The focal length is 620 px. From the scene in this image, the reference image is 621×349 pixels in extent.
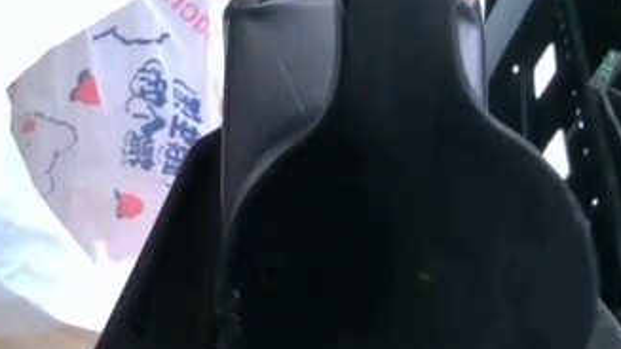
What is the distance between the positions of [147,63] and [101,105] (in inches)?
2.07

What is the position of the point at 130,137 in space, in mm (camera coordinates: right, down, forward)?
(-128, -26, 433)

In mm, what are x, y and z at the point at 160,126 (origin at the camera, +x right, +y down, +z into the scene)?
(-104, -34, 424)

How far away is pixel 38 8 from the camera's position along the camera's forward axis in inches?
8.48

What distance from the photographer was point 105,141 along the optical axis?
437 millimetres

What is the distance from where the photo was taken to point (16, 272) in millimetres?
252

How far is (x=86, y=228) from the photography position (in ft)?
1.571

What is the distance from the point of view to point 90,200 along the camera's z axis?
1.544 feet

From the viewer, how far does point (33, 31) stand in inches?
8.35

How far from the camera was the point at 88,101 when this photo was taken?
16.56 inches

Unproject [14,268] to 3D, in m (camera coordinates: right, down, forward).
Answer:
(-0.123, 0.039, 0.250)

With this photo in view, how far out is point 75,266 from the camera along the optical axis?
298mm

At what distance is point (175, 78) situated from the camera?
1.305 ft
